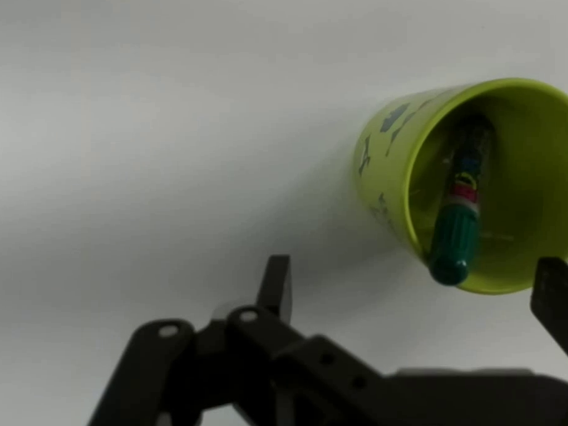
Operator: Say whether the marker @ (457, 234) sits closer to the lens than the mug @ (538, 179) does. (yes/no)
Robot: Yes.
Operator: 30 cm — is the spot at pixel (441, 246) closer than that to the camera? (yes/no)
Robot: Yes.
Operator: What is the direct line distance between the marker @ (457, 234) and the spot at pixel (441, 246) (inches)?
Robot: 0.3 in.
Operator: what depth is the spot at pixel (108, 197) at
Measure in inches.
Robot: 10.2 in.
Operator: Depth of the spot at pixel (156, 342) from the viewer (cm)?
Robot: 10.6 cm.
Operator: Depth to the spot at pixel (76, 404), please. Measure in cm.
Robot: 28.3 cm.
